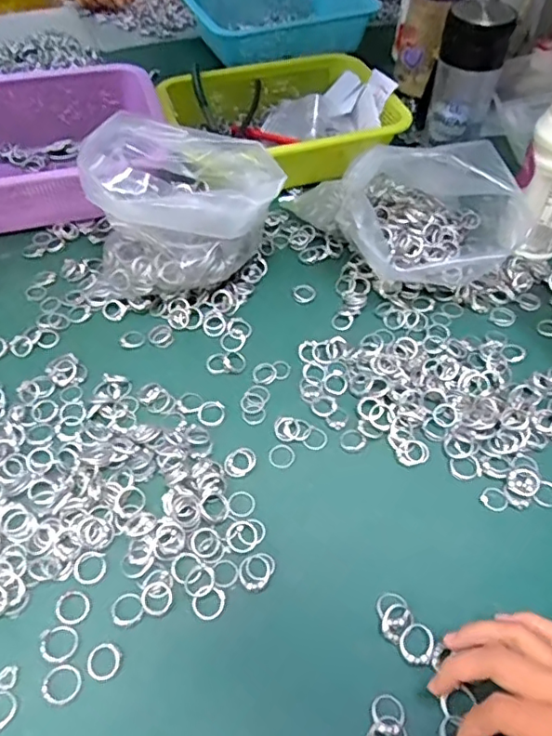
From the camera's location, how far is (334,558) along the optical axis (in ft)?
1.291

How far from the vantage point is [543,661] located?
30.7cm

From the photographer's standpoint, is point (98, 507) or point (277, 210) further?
point (277, 210)

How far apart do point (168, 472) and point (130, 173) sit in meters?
0.232

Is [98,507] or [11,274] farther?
[11,274]

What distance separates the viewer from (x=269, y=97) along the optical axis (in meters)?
0.817

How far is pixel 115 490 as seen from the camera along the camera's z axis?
1.350 ft

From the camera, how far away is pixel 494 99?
30.14 inches

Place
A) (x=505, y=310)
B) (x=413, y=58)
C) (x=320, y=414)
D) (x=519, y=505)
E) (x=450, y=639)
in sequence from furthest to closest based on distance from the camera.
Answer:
1. (x=413, y=58)
2. (x=505, y=310)
3. (x=320, y=414)
4. (x=519, y=505)
5. (x=450, y=639)

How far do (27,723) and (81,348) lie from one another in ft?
0.954

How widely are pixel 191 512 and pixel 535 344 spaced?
0.348 m

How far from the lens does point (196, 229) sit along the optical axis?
475 millimetres

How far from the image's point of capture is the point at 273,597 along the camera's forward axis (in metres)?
0.377

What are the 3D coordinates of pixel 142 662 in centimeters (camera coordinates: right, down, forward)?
(-8.3, 18.4, 35.2)

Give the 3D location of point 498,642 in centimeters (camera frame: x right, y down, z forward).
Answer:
(12.4, 15.3, 31.5)

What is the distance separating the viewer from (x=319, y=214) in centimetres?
62.2

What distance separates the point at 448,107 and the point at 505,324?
0.252m

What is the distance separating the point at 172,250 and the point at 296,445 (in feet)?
0.662

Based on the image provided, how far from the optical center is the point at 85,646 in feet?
1.167

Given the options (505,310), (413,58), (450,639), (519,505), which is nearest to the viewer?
(450,639)

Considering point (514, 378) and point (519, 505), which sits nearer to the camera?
point (519, 505)

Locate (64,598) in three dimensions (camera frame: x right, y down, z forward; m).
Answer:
(-0.140, 0.153, 0.373)

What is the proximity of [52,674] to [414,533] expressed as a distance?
0.838ft
